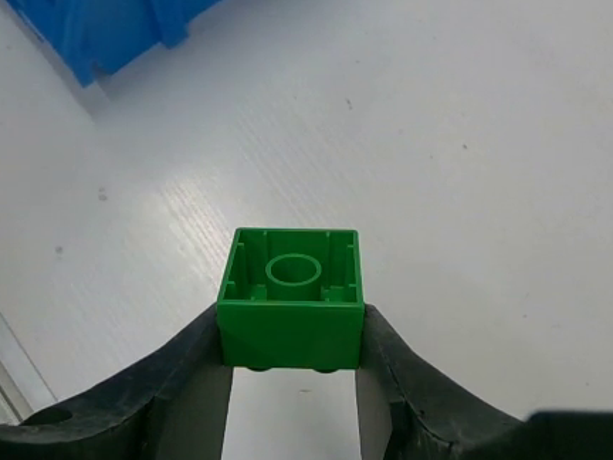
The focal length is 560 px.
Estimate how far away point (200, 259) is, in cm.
32.2
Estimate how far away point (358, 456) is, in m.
0.300
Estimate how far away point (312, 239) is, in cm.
15.0
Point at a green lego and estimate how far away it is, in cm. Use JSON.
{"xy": [291, 305], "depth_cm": 12.6}
